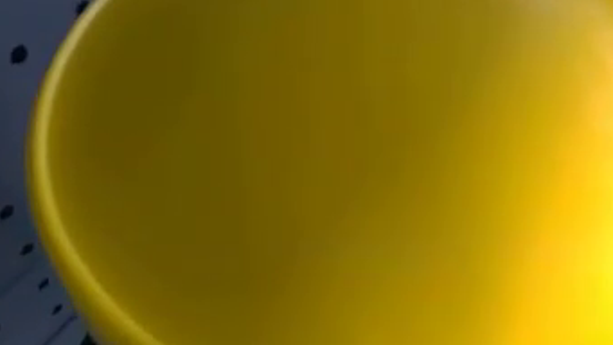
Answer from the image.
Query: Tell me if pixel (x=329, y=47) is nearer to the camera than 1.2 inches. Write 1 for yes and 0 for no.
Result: 0
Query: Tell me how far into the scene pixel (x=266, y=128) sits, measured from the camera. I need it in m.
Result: 0.063 meters
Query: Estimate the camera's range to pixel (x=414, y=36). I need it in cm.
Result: 7.0 centimeters
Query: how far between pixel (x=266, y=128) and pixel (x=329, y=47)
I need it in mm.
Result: 12 millimeters
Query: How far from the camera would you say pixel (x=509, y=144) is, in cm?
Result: 6.4 centimeters
